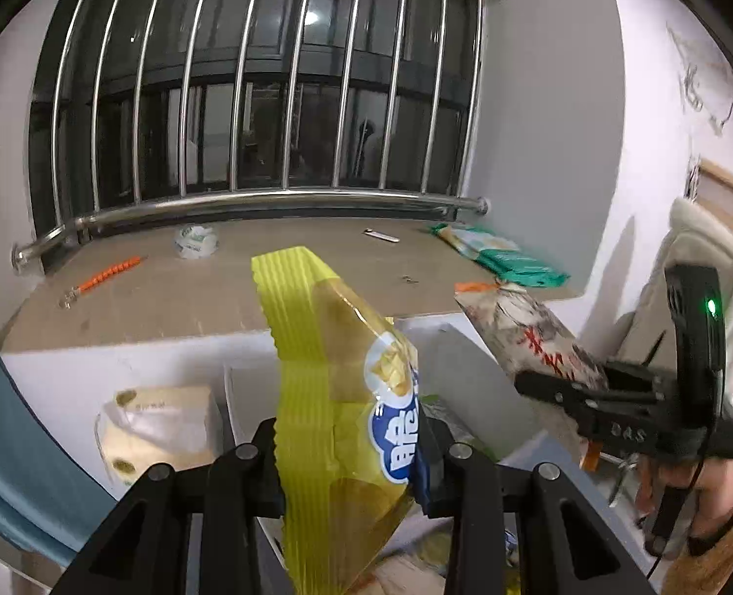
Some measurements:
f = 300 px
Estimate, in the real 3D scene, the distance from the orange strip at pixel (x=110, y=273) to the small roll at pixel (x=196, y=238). Estimated: 18.7 cm.
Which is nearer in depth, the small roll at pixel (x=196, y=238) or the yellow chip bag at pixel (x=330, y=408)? The nearer one is the yellow chip bag.
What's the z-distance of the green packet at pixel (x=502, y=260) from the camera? Maybe 59.3 cm.
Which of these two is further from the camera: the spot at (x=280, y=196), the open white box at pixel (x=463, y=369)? That's the spot at (x=280, y=196).
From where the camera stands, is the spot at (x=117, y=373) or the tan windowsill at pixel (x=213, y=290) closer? The spot at (x=117, y=373) is closer.
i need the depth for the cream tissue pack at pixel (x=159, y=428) It's about 21.8 cm away.
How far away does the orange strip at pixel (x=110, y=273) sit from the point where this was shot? That's 40.6 cm.
